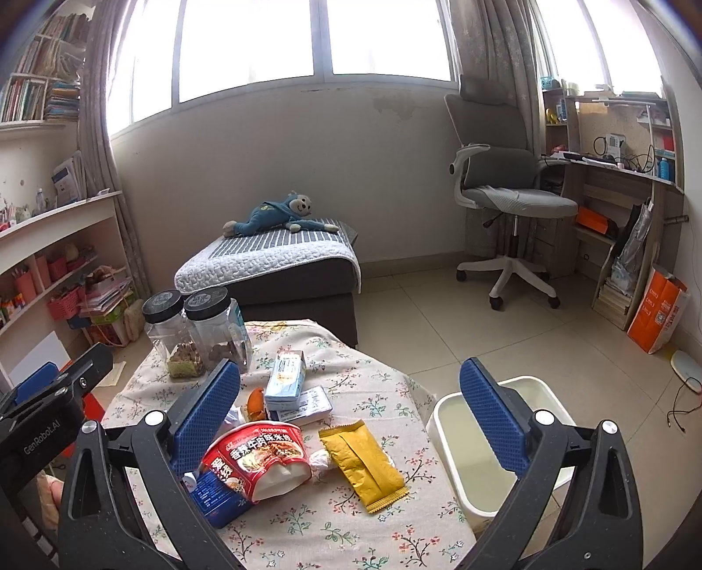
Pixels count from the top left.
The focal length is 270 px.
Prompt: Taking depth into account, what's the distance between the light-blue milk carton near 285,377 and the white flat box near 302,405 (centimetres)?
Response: About 5.4 centimetres

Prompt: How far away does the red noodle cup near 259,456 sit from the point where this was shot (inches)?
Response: About 10.1 inches

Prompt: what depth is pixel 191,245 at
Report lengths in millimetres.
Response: About 1248 millimetres

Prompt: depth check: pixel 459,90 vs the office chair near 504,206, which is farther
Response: Pixel 459,90

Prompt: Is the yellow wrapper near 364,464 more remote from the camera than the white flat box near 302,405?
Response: No

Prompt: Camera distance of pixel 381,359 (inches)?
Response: About 35.1 inches

